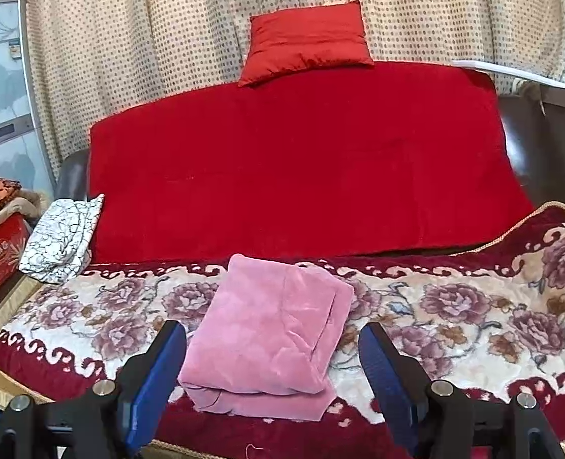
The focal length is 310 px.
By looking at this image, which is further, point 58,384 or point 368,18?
point 368,18

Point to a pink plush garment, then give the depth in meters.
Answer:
[272, 330], 0.397 meters

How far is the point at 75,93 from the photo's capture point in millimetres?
1084

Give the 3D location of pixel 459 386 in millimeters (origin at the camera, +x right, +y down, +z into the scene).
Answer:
(251, 216, 345)

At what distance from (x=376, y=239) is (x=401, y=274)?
0.131 m

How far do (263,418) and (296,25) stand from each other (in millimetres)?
1080

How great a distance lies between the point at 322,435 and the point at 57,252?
88.1 cm

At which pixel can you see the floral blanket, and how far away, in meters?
[493,315], 0.452 meters

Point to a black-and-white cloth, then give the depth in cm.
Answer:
[61,239], 81.7 cm

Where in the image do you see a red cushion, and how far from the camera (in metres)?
(307,40), 0.846 metres

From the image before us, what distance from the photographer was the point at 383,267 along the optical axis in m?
0.657

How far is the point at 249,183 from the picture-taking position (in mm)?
835

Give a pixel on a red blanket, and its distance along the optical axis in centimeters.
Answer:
(305, 167), 80.5 centimeters

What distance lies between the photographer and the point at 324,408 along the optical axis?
1.152 feet

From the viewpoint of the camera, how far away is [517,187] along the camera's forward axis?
0.682 meters

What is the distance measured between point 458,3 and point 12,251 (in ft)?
5.783

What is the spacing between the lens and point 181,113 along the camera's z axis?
91.5cm

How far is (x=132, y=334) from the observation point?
1.707 ft

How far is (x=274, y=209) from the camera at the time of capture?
2.650 ft

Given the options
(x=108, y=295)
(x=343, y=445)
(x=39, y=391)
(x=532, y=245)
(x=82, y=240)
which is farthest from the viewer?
(x=82, y=240)

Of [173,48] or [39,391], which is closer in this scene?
[39,391]

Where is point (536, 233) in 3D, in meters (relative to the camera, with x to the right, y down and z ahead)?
(0.579, 0.003, 0.535)
